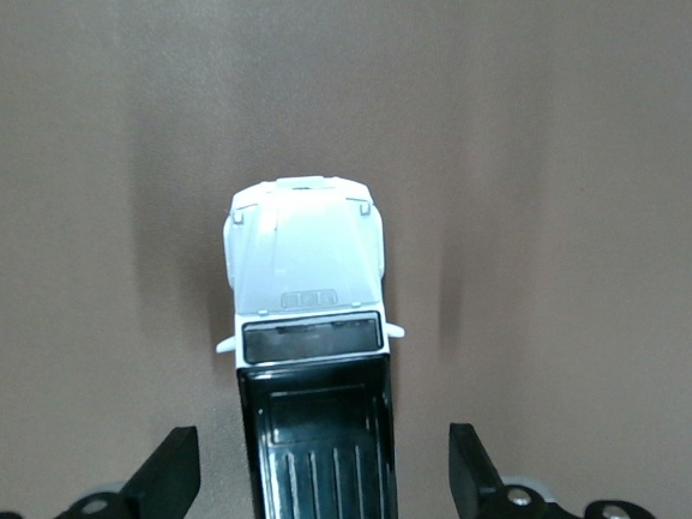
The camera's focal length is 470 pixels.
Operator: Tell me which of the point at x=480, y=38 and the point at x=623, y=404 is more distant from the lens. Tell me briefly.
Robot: It would be the point at x=623, y=404.
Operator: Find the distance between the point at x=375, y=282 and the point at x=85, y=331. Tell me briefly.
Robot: The distance is about 11.0 centimetres.
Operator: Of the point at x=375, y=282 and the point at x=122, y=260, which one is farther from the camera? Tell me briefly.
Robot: It's the point at x=122, y=260.
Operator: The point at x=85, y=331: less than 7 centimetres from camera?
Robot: Nope.
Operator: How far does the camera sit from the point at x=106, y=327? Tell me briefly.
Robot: It's 17.1 centimetres away.
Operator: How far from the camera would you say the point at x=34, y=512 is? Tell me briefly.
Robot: It's roughly 17.9 centimetres from the lens.
